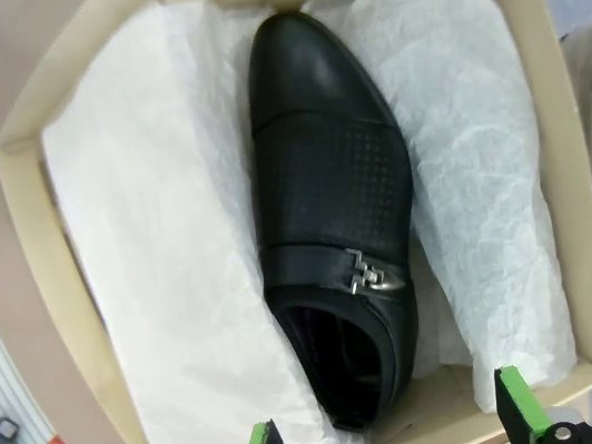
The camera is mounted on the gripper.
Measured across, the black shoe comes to 89mm.
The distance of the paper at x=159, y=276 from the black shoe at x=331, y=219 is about 120mm.
